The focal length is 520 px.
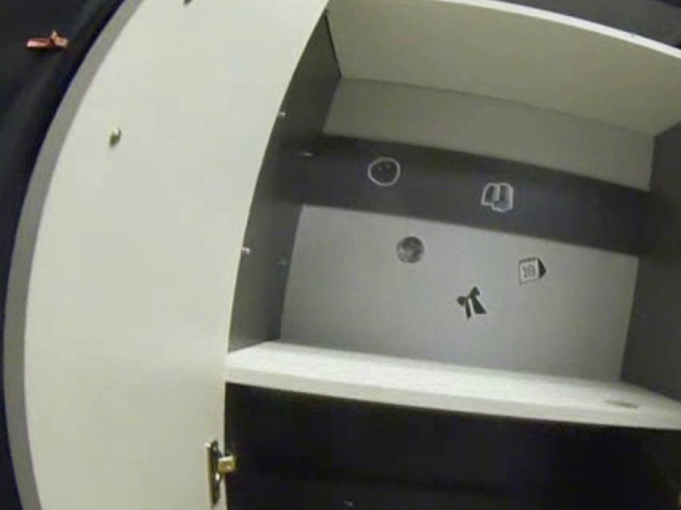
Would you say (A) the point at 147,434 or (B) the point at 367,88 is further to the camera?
(B) the point at 367,88

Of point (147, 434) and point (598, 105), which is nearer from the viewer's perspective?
point (147, 434)

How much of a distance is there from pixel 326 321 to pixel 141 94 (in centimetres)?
51.2

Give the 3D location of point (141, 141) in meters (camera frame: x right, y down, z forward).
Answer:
(-0.113, -0.073, 0.259)

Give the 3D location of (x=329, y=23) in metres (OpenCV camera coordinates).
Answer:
(-0.042, -0.329, 0.587)

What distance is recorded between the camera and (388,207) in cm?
71.9

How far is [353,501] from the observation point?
558 mm

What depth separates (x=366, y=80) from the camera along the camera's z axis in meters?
0.753

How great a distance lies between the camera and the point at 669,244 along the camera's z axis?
0.574 m

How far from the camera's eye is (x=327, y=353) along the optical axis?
0.604m

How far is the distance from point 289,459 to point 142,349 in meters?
0.443

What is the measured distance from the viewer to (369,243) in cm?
71.4

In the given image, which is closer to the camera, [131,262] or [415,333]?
[131,262]

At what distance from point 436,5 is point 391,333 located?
1.582ft

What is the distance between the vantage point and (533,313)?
679 millimetres

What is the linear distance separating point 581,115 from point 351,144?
34.7 cm

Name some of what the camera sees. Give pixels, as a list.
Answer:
- grey cabinet [472,384]

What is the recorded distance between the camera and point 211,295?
395 mm
